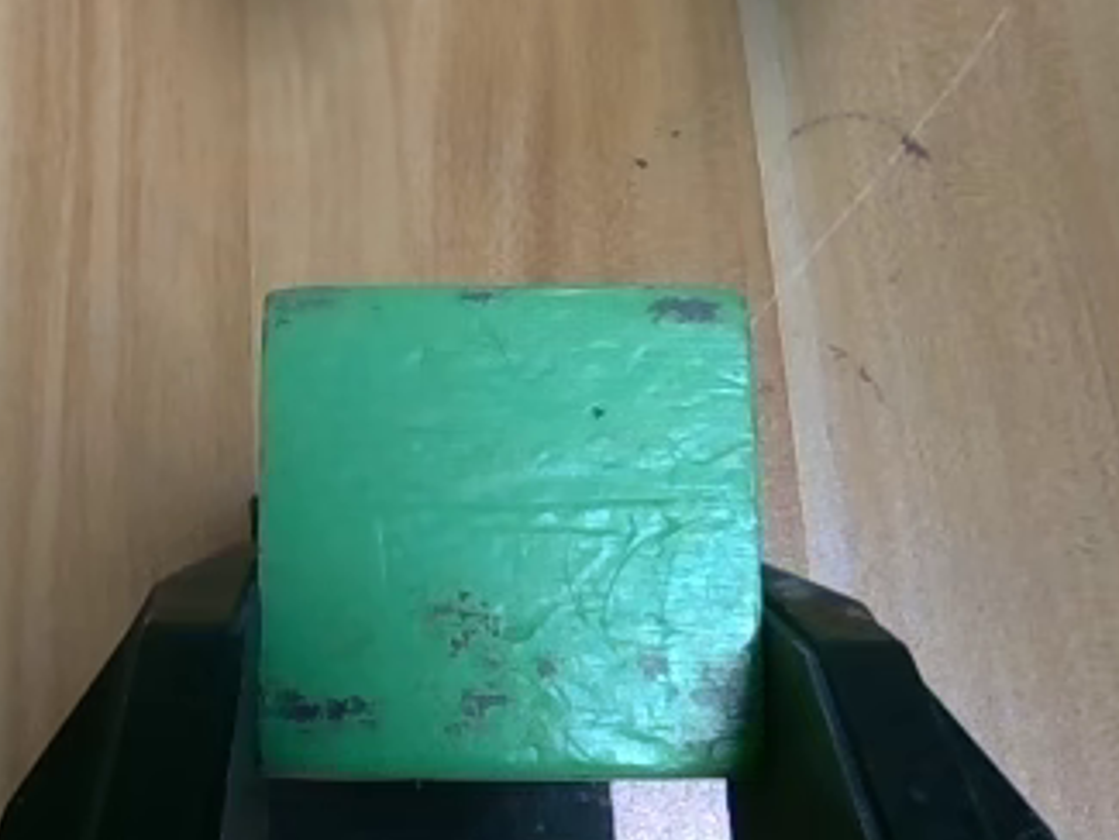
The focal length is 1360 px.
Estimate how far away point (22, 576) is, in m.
0.194
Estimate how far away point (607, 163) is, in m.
0.215
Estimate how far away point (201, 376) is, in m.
0.203
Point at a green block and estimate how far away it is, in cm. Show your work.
Location: (511, 476)
Endpoints: (263, 535), (759, 535)
Size in pixels = 759 - 263 = 496 px
Real size ≈ 3.9 cm
Depth = focal length * real size / size in pixels = 1360 * 3.9 / 496 = 10.7 cm
